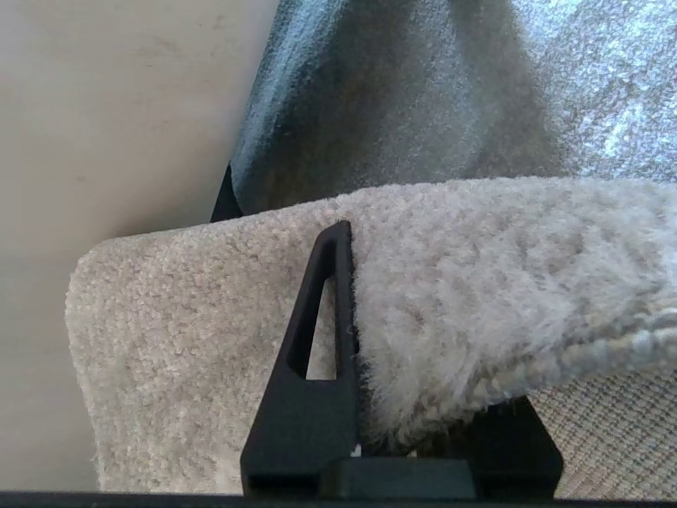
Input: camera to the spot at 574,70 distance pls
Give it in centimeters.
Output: Approx. 30.0cm.
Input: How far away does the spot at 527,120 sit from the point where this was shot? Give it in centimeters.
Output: Approx. 32.2cm.
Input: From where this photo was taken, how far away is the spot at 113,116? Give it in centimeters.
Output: Approx. 20.1cm.
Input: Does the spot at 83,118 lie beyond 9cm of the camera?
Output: Yes.
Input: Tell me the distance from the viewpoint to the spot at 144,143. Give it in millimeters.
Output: Approx. 220mm.
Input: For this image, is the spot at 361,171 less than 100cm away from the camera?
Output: Yes.
